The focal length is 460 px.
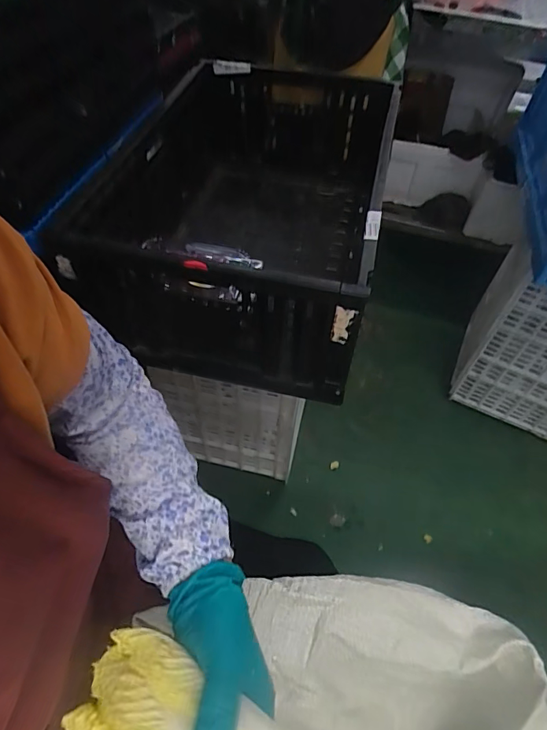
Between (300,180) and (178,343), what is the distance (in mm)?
655

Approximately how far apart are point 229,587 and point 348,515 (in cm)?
97.7

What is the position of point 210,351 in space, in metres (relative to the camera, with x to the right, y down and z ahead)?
(-0.093, -0.019, 0.671)

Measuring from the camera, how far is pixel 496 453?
135.2 centimetres

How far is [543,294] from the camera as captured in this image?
107.7cm

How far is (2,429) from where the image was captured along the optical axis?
0.754ft

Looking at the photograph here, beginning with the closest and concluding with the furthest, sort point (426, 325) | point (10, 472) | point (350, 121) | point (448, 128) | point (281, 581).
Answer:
point (10, 472)
point (281, 581)
point (350, 121)
point (426, 325)
point (448, 128)

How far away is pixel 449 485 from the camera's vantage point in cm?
128.9

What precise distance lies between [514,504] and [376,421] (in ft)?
1.427

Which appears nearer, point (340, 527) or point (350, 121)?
point (350, 121)

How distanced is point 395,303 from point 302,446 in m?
0.818

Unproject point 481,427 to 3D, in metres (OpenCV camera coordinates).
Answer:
(0.643, 0.194, 1.409)

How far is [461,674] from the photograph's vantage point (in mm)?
500

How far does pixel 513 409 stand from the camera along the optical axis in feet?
4.496

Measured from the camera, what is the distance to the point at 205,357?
0.682 meters

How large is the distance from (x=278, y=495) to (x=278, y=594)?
0.792 m

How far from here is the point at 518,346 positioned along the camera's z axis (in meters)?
1.216

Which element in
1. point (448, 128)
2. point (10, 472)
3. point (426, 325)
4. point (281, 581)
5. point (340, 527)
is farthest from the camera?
point (448, 128)

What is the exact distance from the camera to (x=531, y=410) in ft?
4.381

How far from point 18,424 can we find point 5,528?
0.175 ft

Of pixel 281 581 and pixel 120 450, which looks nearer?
pixel 120 450

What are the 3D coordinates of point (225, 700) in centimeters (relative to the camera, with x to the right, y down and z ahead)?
(-2.9, 19.8, 26.9)
